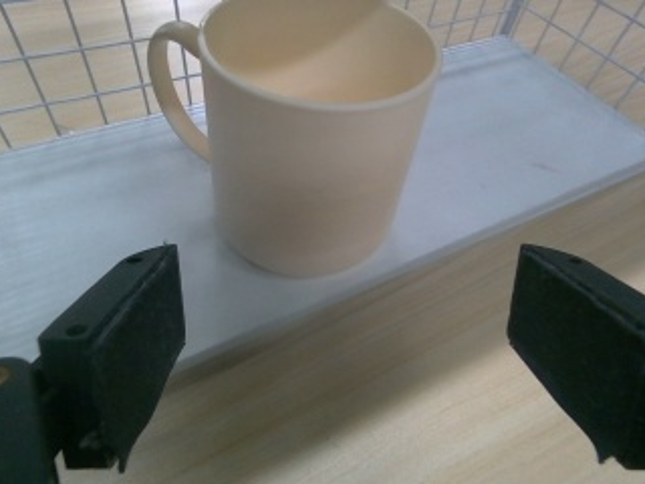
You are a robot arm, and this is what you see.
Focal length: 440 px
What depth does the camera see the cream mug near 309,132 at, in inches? Depth: 5.2 in.
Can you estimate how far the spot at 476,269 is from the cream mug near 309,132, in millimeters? About 138 mm.
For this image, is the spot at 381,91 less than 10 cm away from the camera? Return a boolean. false
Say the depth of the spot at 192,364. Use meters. Depth: 0.172 m.
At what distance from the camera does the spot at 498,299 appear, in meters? That's 0.221 m.
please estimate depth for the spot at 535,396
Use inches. Approximately 7.6 in.
